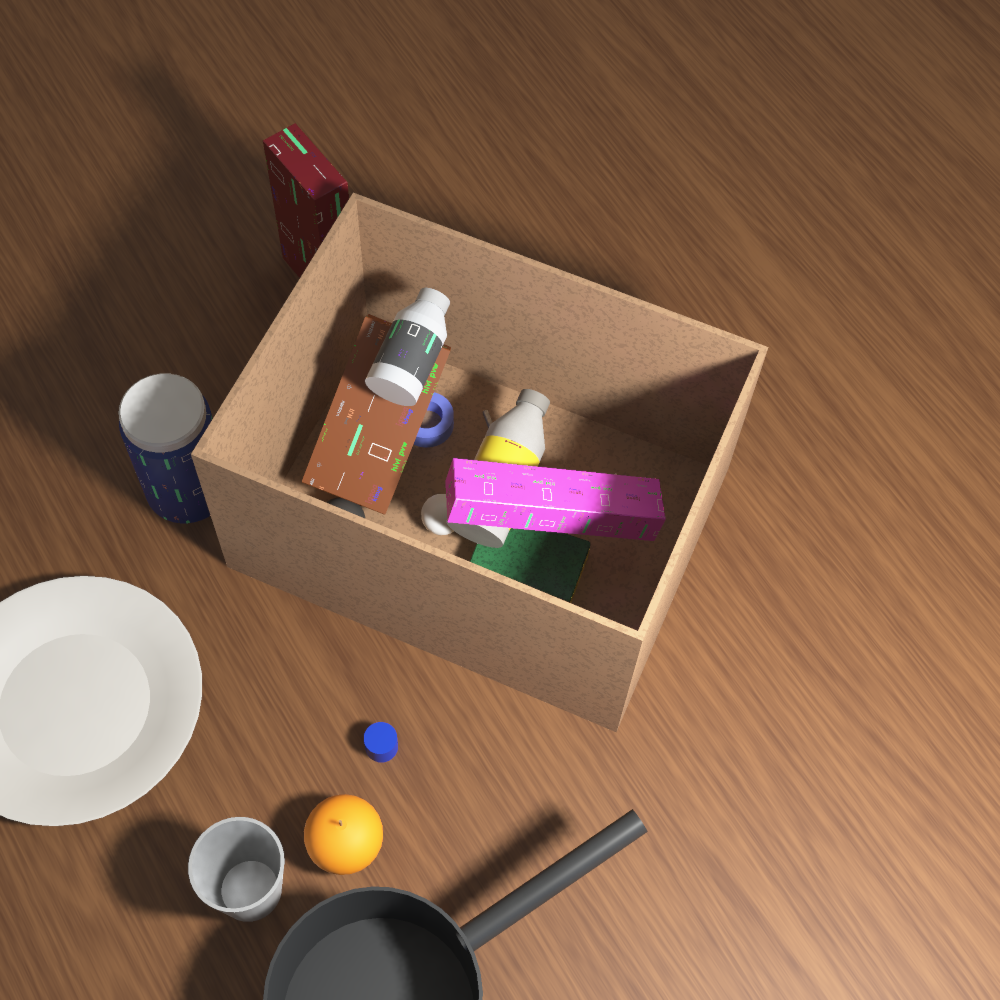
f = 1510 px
Prompt: In this picture, how far from the camera is the cylinder at [381, 742] in m? Number only.
Response: 1.34

Prompt: closest to cam between the box at [302, 194] and the spot at pixel [494, 55]?
Response: box at [302, 194]

Prompt: Tell me how far into the scene the spot at pixel [516, 270] sits, measured from the camera. In m, please. Number only.
Response: 1.36

Prompt: Tell me the distance from the viewpoint to the bottle at [410, 349]. In m, please. Number only.
Response: 1.34

Prompt: how far the bottle at [410, 349] from the spot at pixel [435, 396]
In m, please. Number only.
Response: 0.17

Prompt: Roughly how far is the cylinder at [381, 742] from the ball at [436, 515] in the actual scene in m? Number only.
Response: 0.22

Prompt: Identify whichever of the ball at [436, 515] and the spot at pixel [490, 88] lies farther from the camera.
Response: spot at pixel [490, 88]

Prompt: Estimate how far from the lens the spot at pixel [625, 612] is. In m, please. Number only.
Response: 1.42

